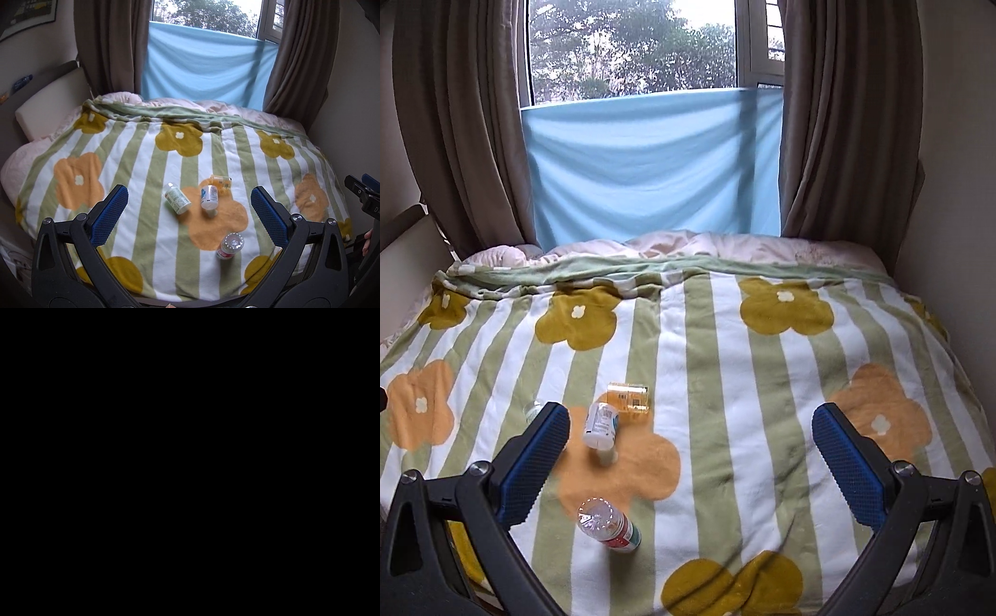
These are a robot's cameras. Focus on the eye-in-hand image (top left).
Tell me the distance from the viewpoint to the striped flower blanket at [147, 165]. I need it in metres. Round it.
Answer: 0.61
Check whether the width of the green-labelled bottle at [177, 198] is under 0.03 m. Write 1 for yes and 0 for no.
Answer: 0
